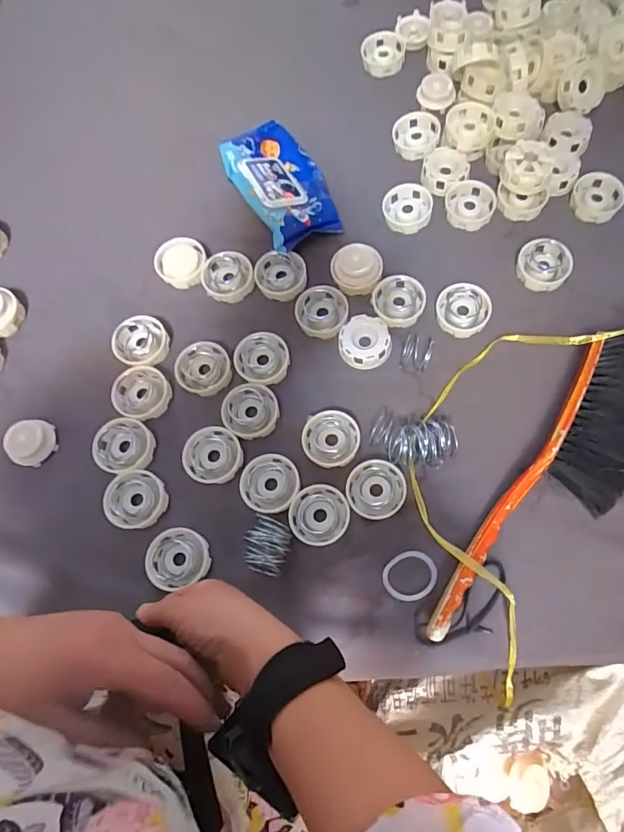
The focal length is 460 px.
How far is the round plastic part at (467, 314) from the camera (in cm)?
52.6
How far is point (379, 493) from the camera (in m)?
0.48
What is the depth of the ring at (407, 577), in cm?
46.1
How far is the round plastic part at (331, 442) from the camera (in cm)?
50.1
